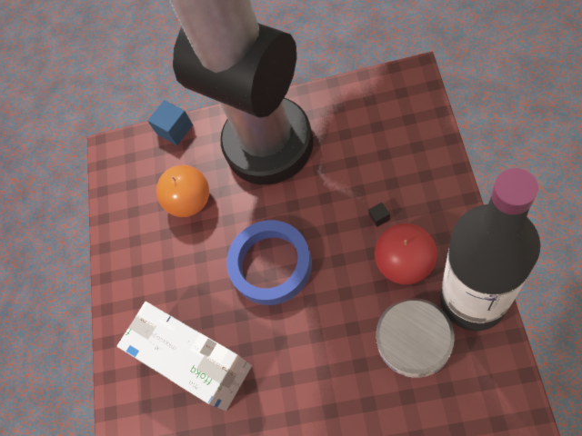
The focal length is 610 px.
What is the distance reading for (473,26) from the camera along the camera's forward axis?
5.644 feet

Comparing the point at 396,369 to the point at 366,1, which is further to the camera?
the point at 366,1

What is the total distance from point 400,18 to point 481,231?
55.08 inches

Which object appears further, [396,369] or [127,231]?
[127,231]

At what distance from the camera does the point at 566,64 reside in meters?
1.625

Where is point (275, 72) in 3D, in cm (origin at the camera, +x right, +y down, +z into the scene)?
(-1.7, -15.7, 65.9)

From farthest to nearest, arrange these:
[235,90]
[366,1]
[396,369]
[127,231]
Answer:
[366,1] > [127,231] > [396,369] > [235,90]

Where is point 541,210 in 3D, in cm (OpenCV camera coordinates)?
(59.9, -1.8, 148.2)

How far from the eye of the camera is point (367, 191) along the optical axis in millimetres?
799

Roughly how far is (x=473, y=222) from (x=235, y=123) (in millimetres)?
332

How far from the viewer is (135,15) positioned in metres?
1.955

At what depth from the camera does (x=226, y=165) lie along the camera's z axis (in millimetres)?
850

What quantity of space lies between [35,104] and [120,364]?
136.9 centimetres

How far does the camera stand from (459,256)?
0.548 meters

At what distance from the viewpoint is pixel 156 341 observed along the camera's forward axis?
27.19 inches

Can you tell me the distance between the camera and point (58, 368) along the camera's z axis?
1528 millimetres

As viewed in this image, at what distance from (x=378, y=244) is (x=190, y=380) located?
10.29 inches

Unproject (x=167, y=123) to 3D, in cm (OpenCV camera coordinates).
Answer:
(-17.1, -13.2, 84.7)

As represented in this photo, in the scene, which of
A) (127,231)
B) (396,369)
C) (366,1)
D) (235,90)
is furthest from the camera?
(366,1)

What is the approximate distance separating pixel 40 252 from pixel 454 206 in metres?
1.272

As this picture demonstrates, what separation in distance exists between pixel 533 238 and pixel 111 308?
525 millimetres

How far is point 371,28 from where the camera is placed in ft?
5.831
